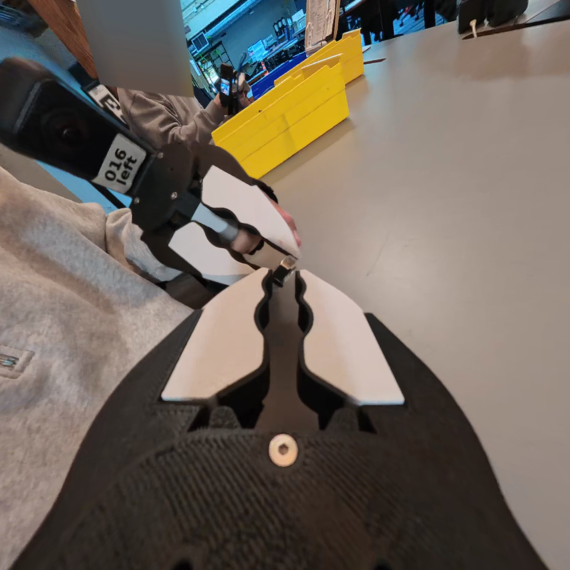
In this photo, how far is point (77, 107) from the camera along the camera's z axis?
133 millimetres

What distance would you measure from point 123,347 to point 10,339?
3.15 inches

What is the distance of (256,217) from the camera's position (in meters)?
0.152

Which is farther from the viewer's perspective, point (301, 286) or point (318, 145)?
point (318, 145)

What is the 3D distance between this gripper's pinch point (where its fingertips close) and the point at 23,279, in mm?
237

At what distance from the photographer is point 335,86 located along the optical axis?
0.465m

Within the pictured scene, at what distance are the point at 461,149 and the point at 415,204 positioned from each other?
0.099m

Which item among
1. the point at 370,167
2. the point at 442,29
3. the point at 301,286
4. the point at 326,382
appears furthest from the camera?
the point at 442,29

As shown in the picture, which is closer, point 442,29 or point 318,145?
point 318,145

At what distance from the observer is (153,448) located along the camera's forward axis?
0.176 ft

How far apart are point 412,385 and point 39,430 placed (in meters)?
0.236

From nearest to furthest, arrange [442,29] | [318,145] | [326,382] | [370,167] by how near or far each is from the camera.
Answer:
[326,382] < [370,167] < [318,145] < [442,29]

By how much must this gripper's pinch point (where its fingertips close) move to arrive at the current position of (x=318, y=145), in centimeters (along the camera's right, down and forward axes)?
(7.1, -28.1, 34.9)

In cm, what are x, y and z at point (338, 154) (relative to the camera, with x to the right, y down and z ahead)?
(9.5, -23.2, 42.4)

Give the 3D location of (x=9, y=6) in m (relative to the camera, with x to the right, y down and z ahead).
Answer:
(-3.848, -3.890, 3.346)

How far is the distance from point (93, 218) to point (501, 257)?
461 millimetres

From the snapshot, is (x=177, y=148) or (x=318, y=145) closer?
(x=177, y=148)

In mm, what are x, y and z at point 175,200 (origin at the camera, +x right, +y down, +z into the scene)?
(-81, -62, 177)

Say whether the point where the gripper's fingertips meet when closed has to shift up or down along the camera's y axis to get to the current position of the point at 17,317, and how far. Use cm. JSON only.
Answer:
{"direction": "down", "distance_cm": 3.3}

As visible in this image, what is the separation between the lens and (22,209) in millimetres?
239

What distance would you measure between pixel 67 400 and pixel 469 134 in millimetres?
485

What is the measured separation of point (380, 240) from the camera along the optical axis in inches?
9.52

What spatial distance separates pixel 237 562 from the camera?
1.47 inches

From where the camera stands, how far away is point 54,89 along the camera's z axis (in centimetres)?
12.0

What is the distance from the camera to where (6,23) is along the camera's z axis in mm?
3422

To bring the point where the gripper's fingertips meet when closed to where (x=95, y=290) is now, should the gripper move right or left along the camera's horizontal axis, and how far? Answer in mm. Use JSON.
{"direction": "left", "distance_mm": 209}

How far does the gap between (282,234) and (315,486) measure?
0.124m
